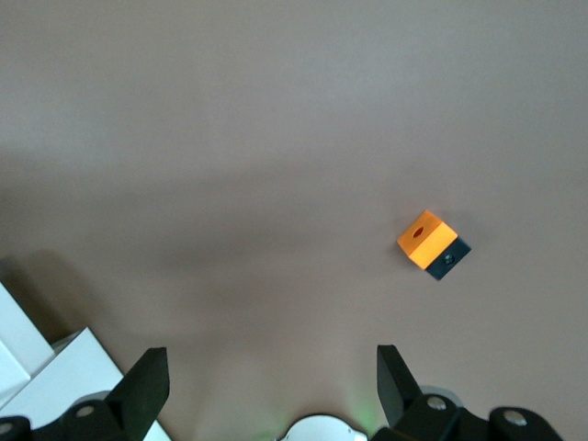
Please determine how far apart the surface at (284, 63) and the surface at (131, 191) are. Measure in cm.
about 32.4cm
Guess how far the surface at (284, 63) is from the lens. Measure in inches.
about 20.9in
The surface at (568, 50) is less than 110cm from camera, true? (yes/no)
yes
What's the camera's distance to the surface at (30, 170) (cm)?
about 58.7cm
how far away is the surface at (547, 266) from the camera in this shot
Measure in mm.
about 612mm
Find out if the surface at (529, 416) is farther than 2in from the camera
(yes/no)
yes
